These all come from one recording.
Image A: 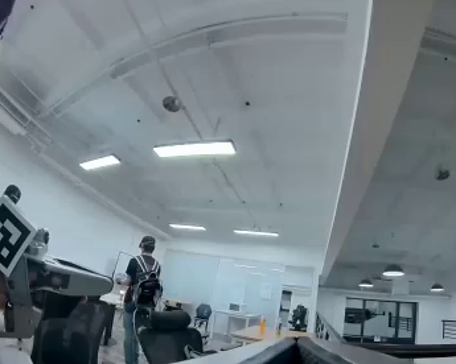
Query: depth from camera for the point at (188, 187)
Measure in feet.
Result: approx. 17.9 ft
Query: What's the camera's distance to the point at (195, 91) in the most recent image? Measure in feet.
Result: approx. 9.9 ft
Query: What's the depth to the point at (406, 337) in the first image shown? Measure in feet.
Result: approx. 10.1 ft
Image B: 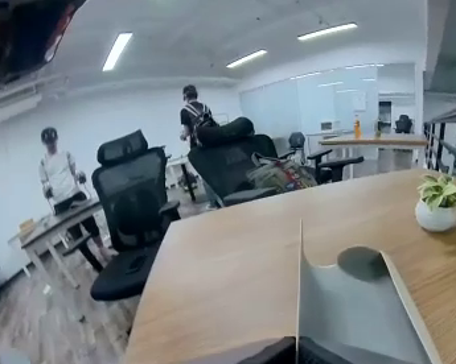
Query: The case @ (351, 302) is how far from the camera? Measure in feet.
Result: approx. 0.4 ft
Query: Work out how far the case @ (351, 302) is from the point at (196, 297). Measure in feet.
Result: approx. 0.6 ft
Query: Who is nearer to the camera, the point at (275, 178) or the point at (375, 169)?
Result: the point at (275, 178)
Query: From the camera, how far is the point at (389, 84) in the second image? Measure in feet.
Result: approx. 12.4 ft
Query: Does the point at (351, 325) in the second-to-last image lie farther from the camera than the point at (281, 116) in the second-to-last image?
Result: yes
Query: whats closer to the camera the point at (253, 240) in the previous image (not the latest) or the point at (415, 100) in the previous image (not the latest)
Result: the point at (415, 100) in the previous image (not the latest)
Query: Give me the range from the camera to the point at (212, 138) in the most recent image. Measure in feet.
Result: approx. 3.9 ft
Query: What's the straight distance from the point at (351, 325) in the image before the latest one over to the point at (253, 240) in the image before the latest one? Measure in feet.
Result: approx. 13.5 ft
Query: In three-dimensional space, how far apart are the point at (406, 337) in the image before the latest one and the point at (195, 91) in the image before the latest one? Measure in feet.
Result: approx. 26.5 ft
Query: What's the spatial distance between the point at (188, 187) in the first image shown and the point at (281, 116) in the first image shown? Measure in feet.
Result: approx. 10.7 ft
